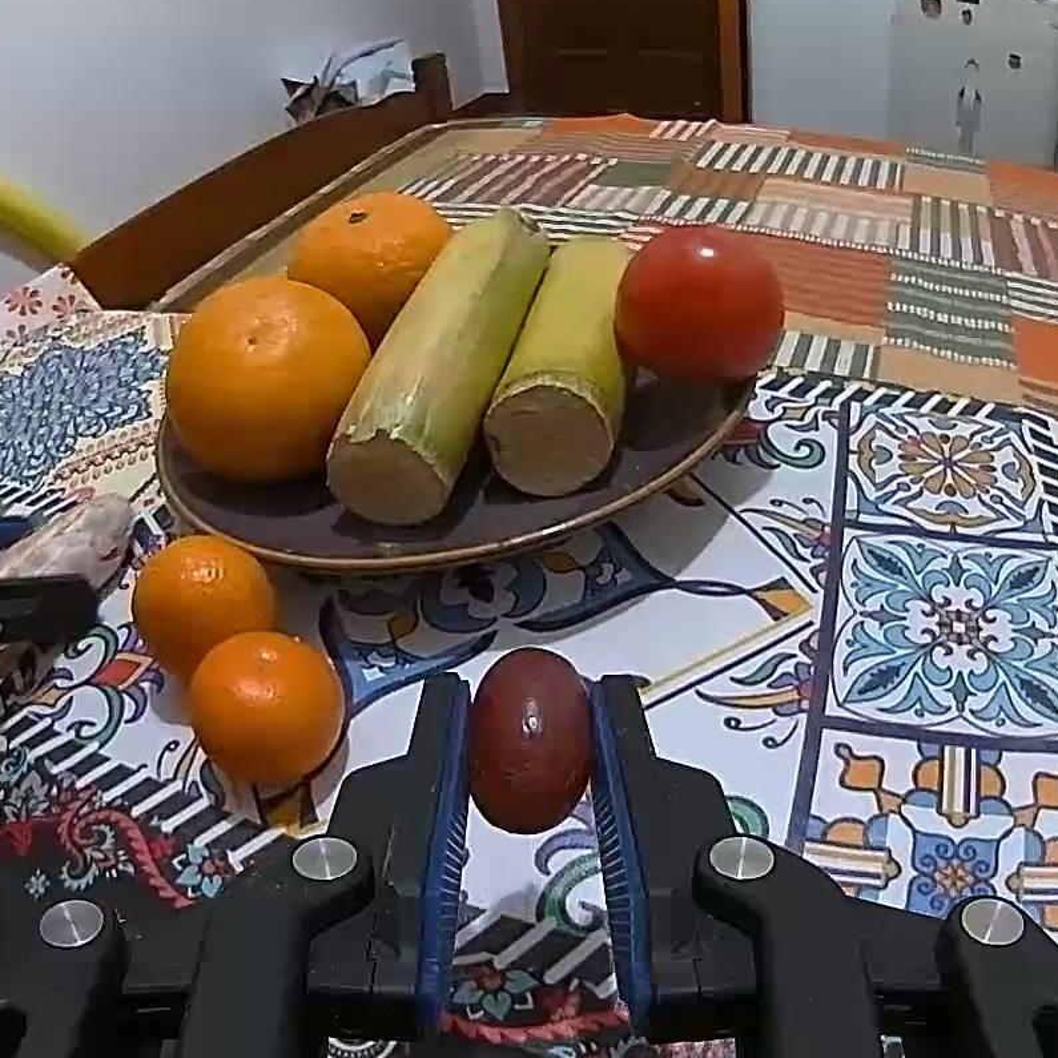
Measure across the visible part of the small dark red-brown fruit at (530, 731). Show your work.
True span ≈ 2.7 cm
Edge pixels: (530, 648), (530, 835)
Span in the image = 835 - 648 = 187 px
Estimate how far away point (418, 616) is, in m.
0.209
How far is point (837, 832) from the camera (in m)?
0.149
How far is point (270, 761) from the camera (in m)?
0.158
